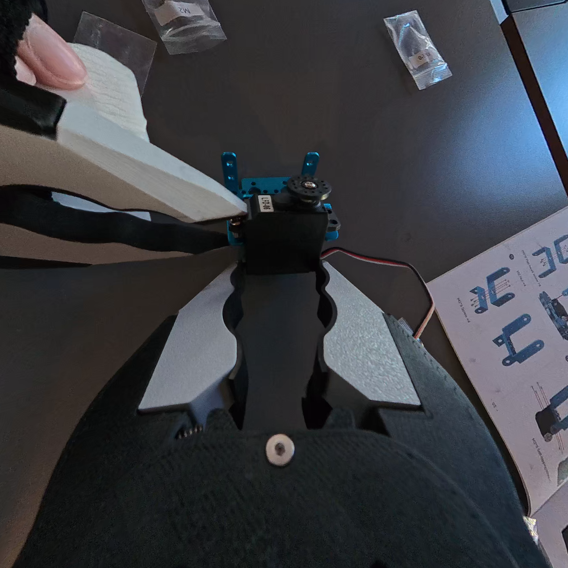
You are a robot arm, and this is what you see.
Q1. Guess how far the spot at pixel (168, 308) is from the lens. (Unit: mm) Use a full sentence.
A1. The spot at pixel (168, 308) is at a depth of 144 mm.

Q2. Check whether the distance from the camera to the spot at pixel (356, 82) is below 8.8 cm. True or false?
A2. false

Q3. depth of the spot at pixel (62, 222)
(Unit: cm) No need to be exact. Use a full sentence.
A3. The camera sees the spot at pixel (62, 222) at a depth of 10 cm.

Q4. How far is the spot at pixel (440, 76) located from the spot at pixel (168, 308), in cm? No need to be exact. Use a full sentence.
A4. The direct distance between the spot at pixel (440, 76) and the spot at pixel (168, 308) works out to 28 cm.

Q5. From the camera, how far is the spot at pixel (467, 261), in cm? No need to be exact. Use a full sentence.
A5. The spot at pixel (467, 261) is at a depth of 20 cm.

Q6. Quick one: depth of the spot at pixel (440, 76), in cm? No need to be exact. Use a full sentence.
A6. The spot at pixel (440, 76) lies at roughly 20 cm from the camera.

